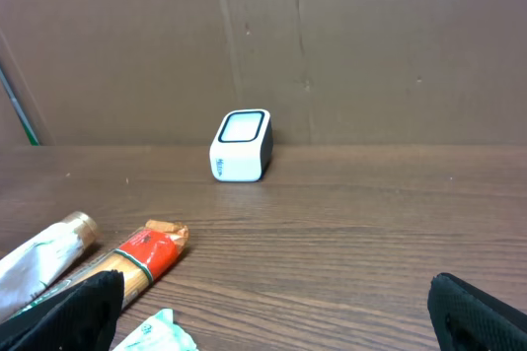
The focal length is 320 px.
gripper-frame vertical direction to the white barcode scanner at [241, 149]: Down
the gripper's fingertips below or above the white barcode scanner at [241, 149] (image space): Below
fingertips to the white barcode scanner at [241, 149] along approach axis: 41.6 cm
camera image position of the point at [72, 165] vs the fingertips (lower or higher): Higher
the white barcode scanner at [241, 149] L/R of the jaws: Left
